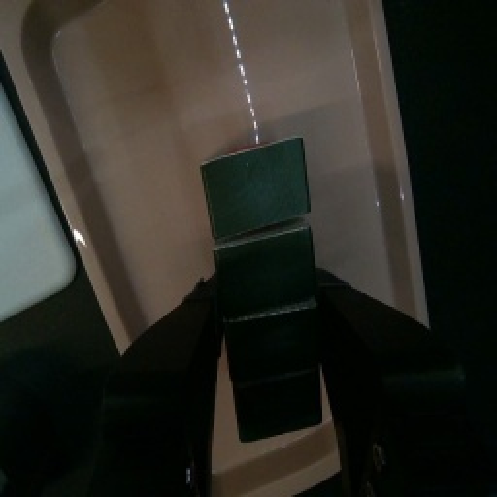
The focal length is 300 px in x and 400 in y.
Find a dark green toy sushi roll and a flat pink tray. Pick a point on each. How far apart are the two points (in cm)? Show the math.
Dark green toy sushi roll: at (259, 195), depth ≈ 10.7 cm
Flat pink tray: at (175, 117), depth ≈ 13.9 cm
Gap in the image plane ≈ 4.9 cm
Depth gap = 13.9 - 10.7 = 3.2 cm
Distance = √(gap in the image plane² + depth gap²) = √(4.9² + 3.2²) = 5.9 cm
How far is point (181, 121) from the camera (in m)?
0.140
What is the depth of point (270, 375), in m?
0.116
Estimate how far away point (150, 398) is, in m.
0.070
